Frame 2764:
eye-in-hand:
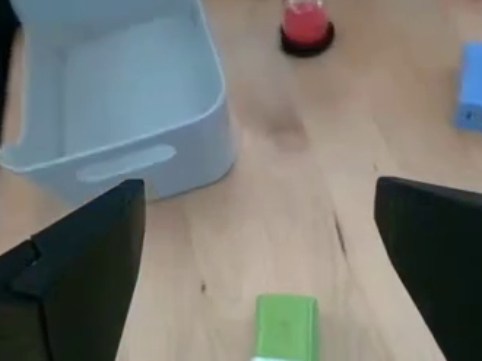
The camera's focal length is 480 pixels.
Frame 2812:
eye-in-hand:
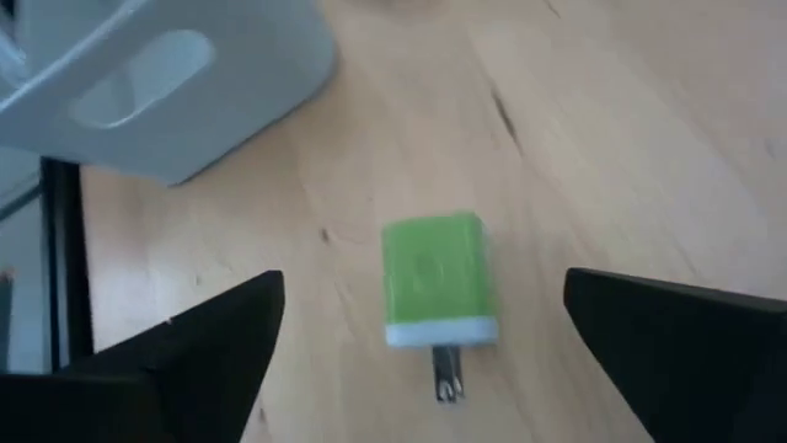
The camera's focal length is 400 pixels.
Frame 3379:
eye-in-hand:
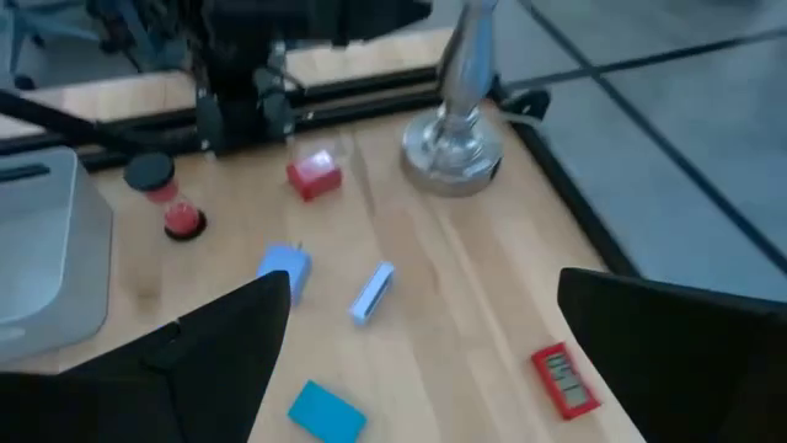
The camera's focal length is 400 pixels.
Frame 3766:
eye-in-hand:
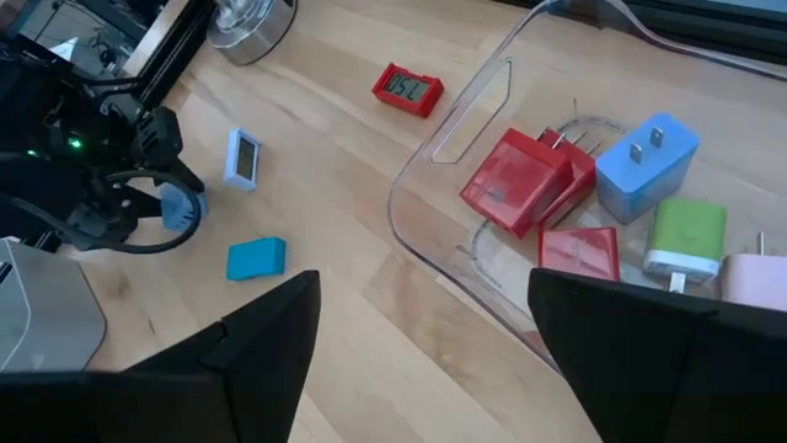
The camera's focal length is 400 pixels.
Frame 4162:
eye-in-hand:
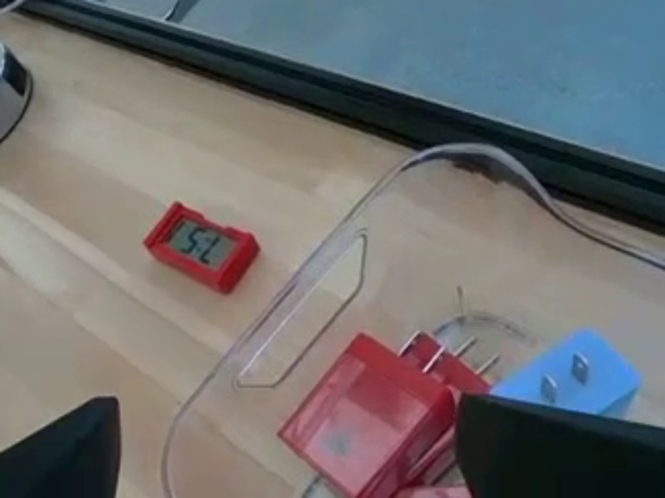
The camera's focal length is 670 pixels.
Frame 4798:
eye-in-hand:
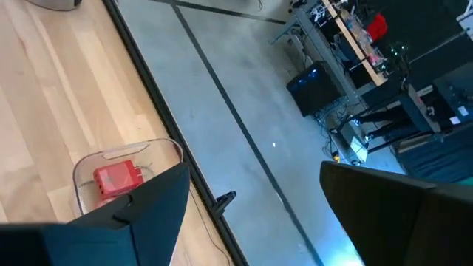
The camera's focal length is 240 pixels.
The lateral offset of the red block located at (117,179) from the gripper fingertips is 8 inches left.
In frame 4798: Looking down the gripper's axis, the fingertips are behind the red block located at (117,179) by 9 inches.
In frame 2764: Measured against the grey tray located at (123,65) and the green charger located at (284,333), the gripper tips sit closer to the green charger.
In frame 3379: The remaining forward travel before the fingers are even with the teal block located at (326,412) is 7 inches.
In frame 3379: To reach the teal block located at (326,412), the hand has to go left.
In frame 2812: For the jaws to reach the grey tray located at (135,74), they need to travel 7 inches left, 2 inches up and 6 inches forward.
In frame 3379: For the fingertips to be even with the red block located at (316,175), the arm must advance 15 inches.
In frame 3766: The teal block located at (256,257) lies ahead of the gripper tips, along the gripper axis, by 10 inches.
